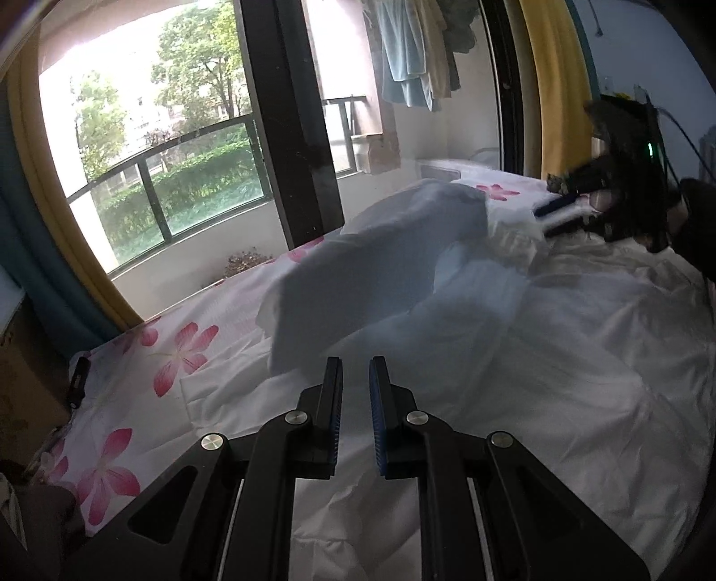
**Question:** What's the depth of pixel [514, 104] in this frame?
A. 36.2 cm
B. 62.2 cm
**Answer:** B.

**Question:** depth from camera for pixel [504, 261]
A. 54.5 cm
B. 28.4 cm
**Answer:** B.

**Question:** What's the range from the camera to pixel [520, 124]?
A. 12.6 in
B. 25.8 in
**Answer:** B.

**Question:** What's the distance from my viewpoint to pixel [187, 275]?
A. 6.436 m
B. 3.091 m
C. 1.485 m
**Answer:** C.

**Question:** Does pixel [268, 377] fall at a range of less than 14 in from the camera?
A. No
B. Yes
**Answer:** B.

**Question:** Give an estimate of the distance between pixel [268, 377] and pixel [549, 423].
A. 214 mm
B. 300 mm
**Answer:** A.

